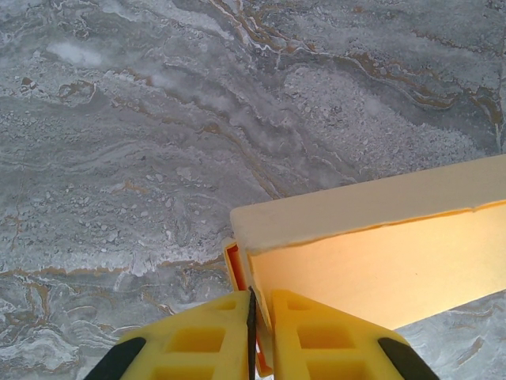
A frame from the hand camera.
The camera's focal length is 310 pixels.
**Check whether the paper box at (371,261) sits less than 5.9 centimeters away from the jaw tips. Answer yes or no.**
Yes

